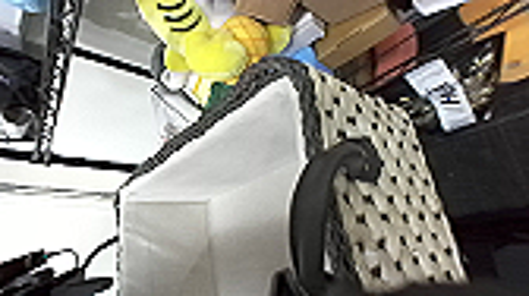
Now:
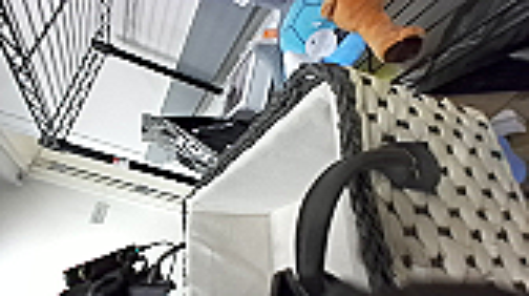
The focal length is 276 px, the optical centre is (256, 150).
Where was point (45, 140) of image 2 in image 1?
out of view
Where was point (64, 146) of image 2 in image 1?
out of view
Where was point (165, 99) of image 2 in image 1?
out of view
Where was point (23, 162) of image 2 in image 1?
out of view
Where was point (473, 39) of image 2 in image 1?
out of view
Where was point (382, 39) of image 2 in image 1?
out of view
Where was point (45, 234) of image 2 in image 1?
out of view
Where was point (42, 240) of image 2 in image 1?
out of view
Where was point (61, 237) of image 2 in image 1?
out of view
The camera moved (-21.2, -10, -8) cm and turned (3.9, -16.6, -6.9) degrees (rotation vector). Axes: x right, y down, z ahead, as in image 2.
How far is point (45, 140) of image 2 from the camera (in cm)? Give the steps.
Match in image 1: out of view, so can't triangulate
Estimated depth ≈ 62.0 cm
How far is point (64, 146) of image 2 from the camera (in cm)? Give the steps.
Match in image 1: out of view, so can't triangulate
Estimated depth ≈ 64.2 cm
